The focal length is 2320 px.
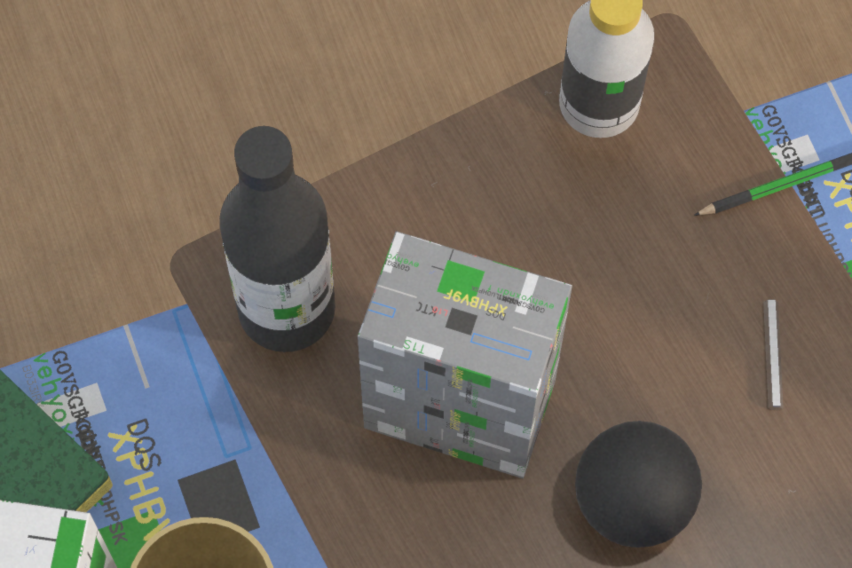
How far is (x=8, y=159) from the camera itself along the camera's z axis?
245.9cm

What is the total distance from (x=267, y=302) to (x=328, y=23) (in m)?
1.223

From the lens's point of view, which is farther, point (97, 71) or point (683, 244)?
point (97, 71)

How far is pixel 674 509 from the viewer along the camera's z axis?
1.314 meters

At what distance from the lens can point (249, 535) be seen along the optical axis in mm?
1253

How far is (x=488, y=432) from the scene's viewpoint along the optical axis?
1.319 meters

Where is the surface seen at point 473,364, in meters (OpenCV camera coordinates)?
(0.025, 0.043, 1.231)

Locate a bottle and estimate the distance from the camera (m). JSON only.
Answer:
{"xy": [605, 66], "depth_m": 1.371}

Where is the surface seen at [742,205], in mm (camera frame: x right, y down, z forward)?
(197, -49, 1445)

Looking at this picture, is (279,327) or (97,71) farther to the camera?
(97,71)

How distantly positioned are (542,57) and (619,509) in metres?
1.248

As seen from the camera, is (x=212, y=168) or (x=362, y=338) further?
(x=212, y=168)

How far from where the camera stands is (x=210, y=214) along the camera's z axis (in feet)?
7.996

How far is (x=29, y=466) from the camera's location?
1.358m

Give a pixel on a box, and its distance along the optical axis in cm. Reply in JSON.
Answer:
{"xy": [461, 353], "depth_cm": 123.3}

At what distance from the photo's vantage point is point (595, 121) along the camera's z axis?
1.439 meters

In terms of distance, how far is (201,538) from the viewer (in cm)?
128.6

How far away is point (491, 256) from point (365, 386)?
15.8cm

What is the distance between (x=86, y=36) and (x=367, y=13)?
0.305 meters
